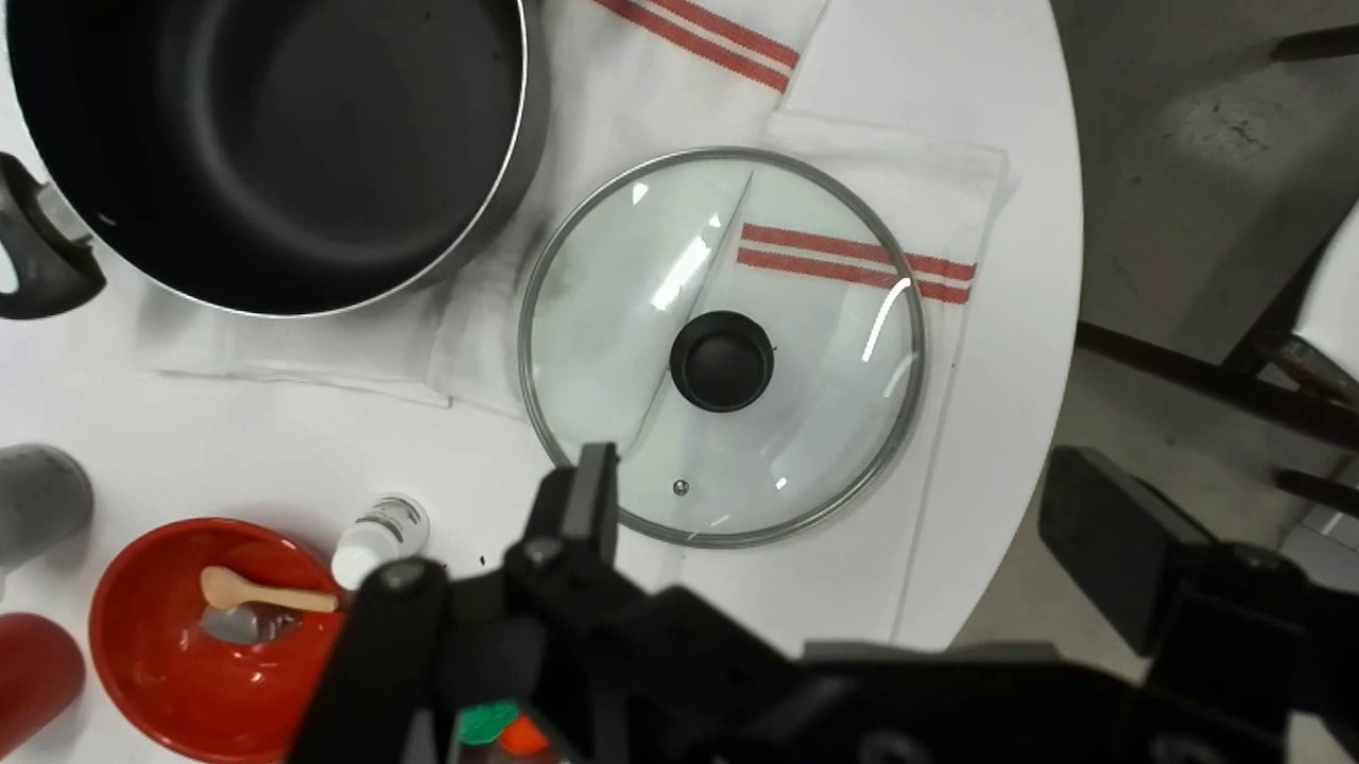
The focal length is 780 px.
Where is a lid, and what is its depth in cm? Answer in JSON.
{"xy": [722, 360], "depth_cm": 44.0}
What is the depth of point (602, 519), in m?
0.129
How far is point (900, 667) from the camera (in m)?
0.096
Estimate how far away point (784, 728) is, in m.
0.076
